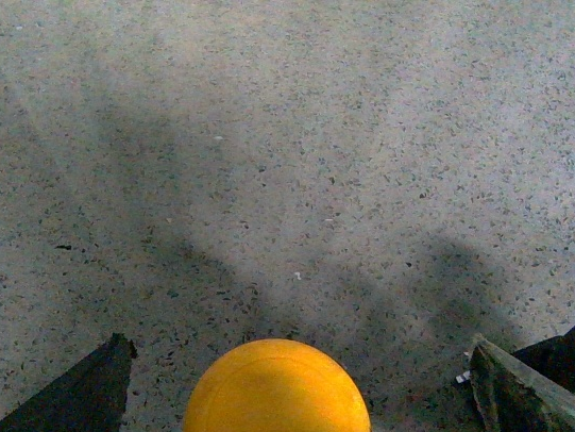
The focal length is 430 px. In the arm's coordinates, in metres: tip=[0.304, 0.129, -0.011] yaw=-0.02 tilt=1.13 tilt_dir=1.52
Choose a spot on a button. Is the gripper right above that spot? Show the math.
Button: pixel (276, 424)
Spot straight below the gripper: (296, 351)
Gap right in the image ≈ -0.007 m
Gap up in the image ≈ -0.020 m
Image right, in the arm's axes = (cos(yaw), sin(yaw)) = (cos(-0.02), sin(-0.02)) = (1.000, -0.020)
Image up, in the arm's axes = (-sin(yaw), cos(yaw)) = (0.020, 1.000)
Move = gap right * image right + gap up * image up = -0.007 * (1.000, -0.020) + (-0.020) * (0.020, 1.000) = (-0.007, -0.020) m
Goal = tip + move = (0.304, 0.129) + (-0.007, -0.020) = (0.297, 0.109) m
Length of the move = sqrt((-0.007)^2 + (-0.020)^2) = 0.021 m
Lined up (within 0.02 m)? 0.021 >= 0.02, so no
